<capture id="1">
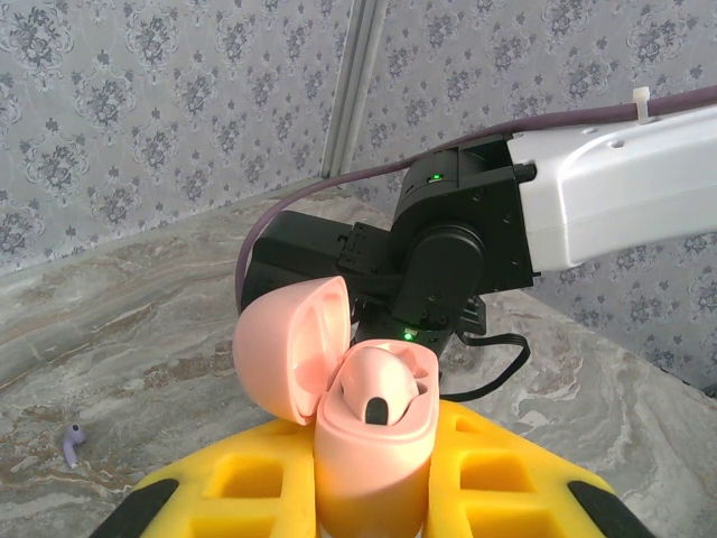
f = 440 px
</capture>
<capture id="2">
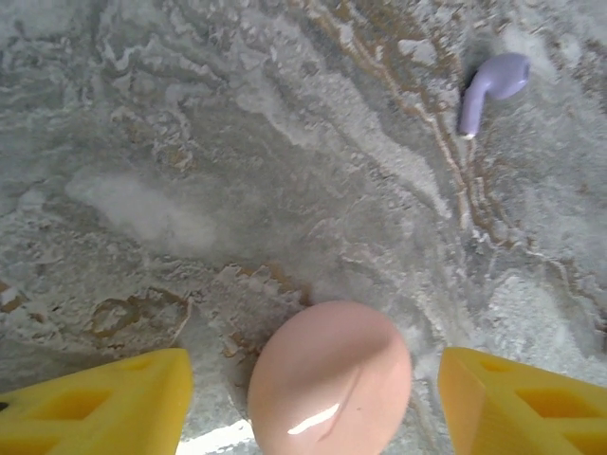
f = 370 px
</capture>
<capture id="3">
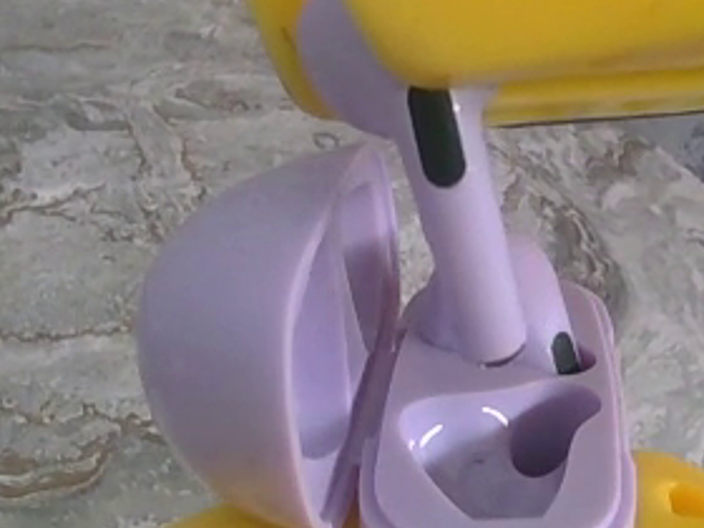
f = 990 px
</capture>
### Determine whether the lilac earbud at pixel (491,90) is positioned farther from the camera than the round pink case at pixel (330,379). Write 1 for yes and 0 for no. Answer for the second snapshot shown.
1

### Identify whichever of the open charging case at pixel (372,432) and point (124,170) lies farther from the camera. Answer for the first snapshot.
Point (124,170).

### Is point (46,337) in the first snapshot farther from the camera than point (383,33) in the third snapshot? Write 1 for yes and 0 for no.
1

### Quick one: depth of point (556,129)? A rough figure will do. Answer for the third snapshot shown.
Approx. 56 centimetres.

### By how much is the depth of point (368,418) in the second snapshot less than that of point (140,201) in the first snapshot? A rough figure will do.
48 centimetres.

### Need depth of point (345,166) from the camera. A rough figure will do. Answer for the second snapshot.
Approx. 11 centimetres.

